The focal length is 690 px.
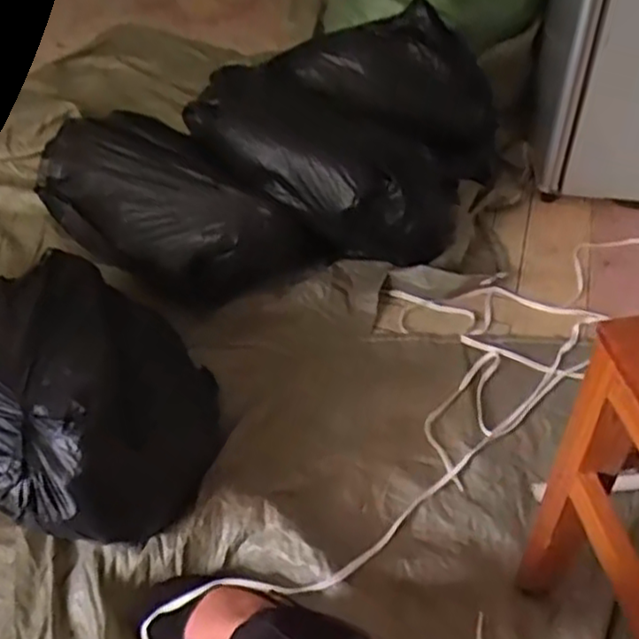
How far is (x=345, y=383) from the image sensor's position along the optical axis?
106.5cm

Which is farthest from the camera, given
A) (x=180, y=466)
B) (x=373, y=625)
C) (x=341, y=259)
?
(x=341, y=259)

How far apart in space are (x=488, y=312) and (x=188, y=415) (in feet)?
1.84

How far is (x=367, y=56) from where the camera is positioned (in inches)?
56.75

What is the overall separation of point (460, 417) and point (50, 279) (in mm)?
610

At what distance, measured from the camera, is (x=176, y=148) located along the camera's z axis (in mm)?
1195

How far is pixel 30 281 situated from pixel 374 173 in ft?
1.73

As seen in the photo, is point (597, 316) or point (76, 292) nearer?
point (76, 292)

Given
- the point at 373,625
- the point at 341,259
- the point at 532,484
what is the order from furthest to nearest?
the point at 341,259 → the point at 532,484 → the point at 373,625

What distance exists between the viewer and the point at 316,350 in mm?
1132

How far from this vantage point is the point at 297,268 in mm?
1213

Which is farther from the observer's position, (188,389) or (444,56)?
(444,56)

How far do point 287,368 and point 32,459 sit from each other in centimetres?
49.0

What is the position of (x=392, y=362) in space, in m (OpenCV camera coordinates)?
(0.117, 0.069, 1.102)

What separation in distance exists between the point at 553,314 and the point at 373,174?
41.4cm

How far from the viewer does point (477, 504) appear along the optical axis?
35.79 inches

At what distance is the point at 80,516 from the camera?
2.299ft

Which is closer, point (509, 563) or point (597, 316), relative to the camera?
point (509, 563)

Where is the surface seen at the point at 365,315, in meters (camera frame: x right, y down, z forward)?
(0.079, -0.007, 1.182)

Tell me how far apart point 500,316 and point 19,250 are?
89.4cm

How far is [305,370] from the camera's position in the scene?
3.609 ft

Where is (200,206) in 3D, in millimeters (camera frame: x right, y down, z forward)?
(-198, -188, 1141)

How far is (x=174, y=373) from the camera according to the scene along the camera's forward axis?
0.90 metres
